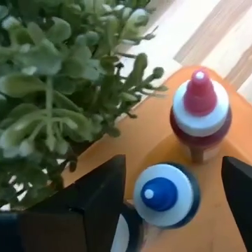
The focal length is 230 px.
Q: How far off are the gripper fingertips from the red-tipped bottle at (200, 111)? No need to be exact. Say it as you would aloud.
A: three centimetres
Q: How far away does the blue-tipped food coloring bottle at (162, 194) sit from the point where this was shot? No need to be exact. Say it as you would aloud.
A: nine centimetres
